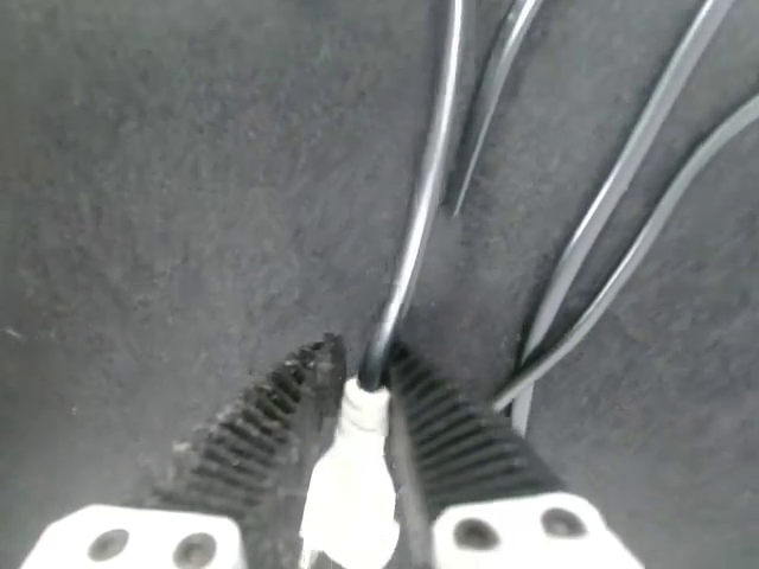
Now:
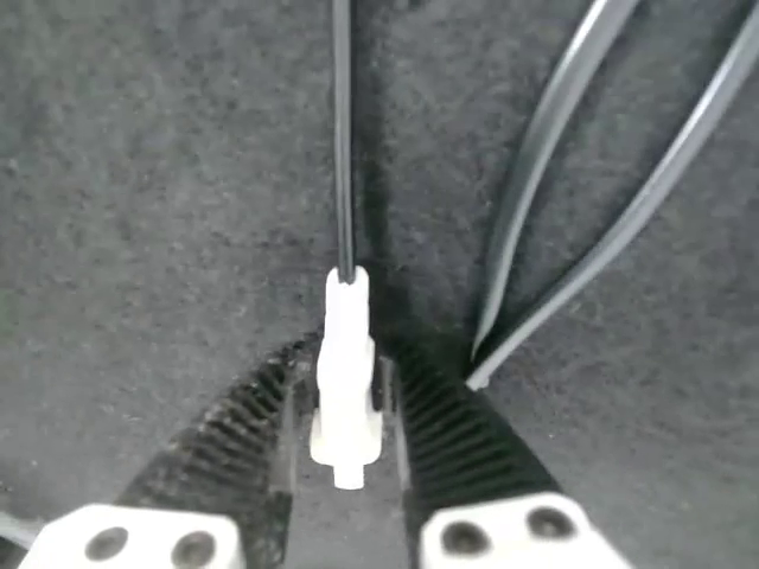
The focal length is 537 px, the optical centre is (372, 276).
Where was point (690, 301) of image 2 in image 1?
[663, 388]
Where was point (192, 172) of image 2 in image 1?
[305, 318]
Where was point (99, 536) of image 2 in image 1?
on the gripper
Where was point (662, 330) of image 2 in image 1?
[646, 410]
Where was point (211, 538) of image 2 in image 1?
on the gripper
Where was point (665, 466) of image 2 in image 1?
[661, 519]
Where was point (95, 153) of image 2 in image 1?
[233, 309]
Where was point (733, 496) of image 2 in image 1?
[715, 539]
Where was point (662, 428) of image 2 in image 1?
[655, 487]
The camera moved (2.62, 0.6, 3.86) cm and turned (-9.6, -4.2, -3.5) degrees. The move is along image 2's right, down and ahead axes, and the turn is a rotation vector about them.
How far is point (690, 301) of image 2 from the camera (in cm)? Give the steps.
In image 1: (663, 388)
Lens distortion: small
With the camera's turn undone = (663, 388) rotated by (9.6, 4.2, 3.5) degrees = (703, 318)
Disparity in y = 318 − 301 = 17 px
Pixels from centre = 318 − 276 = 42 px
Depth = (focal length × move down − pixels from centre × move ahead) ÷ disparity = (537 × 0.6 − 42 × 3.86) ÷ 17 = (322.2 − 162.12) ÷ 17 = 160.08 ÷ 17 = 9.4 cm
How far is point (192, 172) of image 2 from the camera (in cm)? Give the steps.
In image 1: (305, 318)
Lens distortion: small
With the camera's turn undone = (305, 318) rotated by (9.6, 4.2, 3.5) degrees = (345, 225)
Disparity in x = 345 − 192 = 153 px
Pixels from centre = 345 − 372 = -27 px
Depth = (focal length × move right − pixels from centre × move ahead) ÷ disparity = (537 × 2.62 − (-27) × 3.86) ÷ 153 = (1406.94 − (-104.22)) ÷ 153 = 1511.16 ÷ 153 = 9.9 cm
